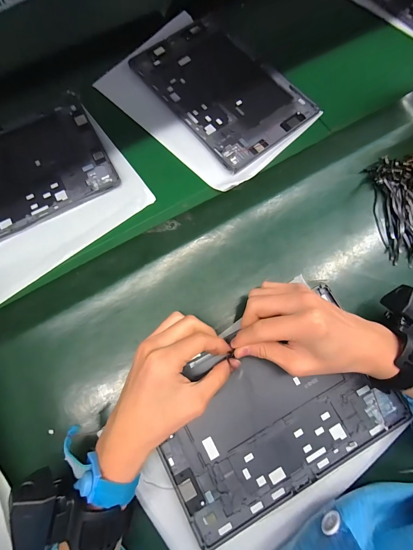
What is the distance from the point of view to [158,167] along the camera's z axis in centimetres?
36.2

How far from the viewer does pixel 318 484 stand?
27.0cm

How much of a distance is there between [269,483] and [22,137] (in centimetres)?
53.5

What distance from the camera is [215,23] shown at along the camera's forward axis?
42.6 cm

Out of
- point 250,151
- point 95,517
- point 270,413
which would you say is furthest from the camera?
point 250,151

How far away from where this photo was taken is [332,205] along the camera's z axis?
0.347 m

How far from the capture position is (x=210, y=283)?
32.4 cm

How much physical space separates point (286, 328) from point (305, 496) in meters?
0.187

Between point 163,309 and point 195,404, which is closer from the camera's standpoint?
point 195,404

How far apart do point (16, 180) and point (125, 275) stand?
214mm

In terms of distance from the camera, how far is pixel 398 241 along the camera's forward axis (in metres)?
0.331

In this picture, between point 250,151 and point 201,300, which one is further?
point 250,151

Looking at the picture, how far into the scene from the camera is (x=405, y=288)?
27.1cm

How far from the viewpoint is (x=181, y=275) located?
0.324 m

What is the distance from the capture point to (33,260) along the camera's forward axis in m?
0.338

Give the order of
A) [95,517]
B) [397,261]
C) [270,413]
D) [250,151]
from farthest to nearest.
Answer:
[250,151]
[397,261]
[270,413]
[95,517]

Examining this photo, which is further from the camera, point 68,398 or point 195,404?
point 68,398

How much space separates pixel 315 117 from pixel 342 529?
468 mm

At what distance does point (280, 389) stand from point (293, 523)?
0.409ft

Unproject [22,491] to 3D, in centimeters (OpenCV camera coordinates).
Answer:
(-14.4, 17.0, 20.7)

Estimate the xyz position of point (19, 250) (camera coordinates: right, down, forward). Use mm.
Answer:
(-240, -32, 337)

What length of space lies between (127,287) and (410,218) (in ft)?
1.190

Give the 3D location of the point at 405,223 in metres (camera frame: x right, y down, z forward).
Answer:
(0.250, -0.065, 0.331)
